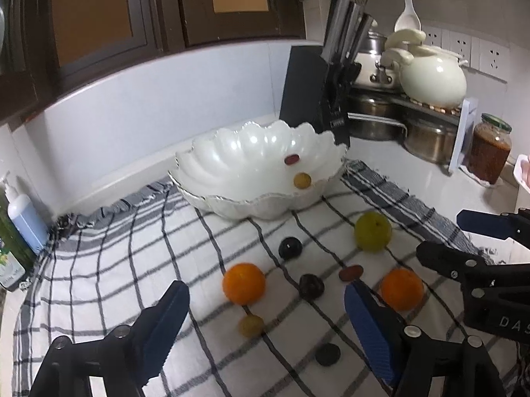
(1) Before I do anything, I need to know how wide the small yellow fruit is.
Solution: 2.3 centimetres.
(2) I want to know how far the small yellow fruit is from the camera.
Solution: 20.4 centimetres.
